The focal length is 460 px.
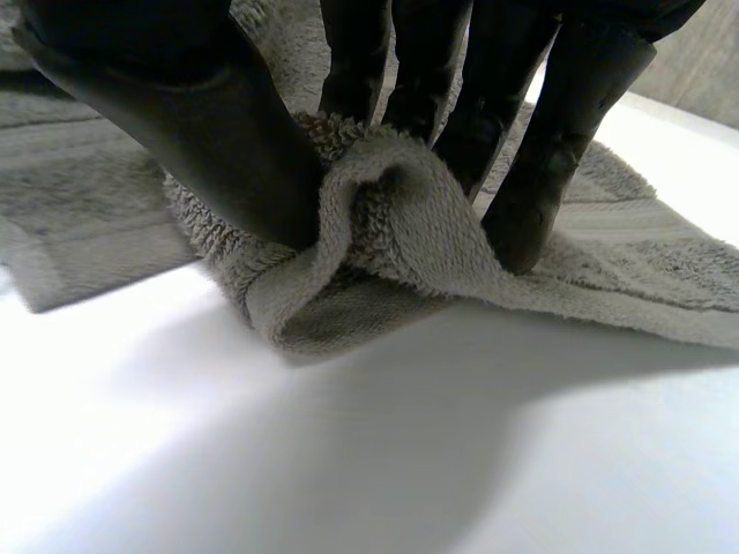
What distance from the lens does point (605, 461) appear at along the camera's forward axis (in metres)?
0.124

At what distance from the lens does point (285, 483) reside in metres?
0.109

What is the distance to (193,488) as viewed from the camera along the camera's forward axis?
4.16 inches

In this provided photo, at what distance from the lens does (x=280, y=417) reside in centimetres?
12.0

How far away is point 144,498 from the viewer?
0.103m

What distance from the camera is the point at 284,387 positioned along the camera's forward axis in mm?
126

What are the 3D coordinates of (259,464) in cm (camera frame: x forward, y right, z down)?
(11.1, -2.6, 4.7)

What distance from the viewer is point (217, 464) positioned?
0.361 feet

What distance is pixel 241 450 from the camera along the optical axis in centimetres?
11.3

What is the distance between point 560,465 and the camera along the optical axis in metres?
0.122
